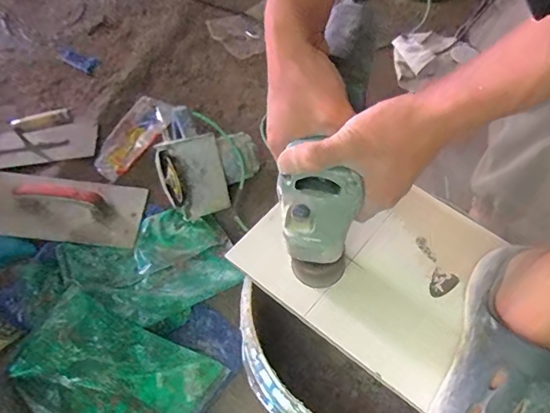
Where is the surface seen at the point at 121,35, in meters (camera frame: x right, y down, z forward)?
(-0.414, -0.463, 1.266)

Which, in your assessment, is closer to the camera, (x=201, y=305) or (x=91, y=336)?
(x=91, y=336)

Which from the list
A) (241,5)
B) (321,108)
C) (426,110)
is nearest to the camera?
(426,110)

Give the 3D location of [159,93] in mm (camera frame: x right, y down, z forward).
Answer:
(-281, -276, 1125)

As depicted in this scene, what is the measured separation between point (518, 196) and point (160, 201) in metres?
0.703

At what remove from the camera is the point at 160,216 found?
93.4cm

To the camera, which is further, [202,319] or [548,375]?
[202,319]

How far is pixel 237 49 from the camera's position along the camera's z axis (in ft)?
3.956

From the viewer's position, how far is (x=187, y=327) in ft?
2.575

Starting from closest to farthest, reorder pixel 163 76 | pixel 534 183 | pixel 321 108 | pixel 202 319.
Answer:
pixel 321 108 → pixel 534 183 → pixel 202 319 → pixel 163 76

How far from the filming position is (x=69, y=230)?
888 mm

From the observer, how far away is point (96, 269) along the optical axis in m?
0.834

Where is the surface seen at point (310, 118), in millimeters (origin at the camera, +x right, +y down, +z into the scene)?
(30, -72, 365)

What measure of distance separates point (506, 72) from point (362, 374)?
337mm

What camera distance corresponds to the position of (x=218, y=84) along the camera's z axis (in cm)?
114.4

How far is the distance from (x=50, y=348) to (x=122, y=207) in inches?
12.88

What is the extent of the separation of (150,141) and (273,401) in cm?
76.4

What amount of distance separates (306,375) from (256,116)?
0.730m

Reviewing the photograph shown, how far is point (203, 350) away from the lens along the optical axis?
2.528ft

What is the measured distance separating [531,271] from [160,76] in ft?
3.313

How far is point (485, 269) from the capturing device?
43.5cm

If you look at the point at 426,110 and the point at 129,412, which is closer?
the point at 426,110

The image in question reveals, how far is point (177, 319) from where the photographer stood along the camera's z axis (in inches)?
30.87
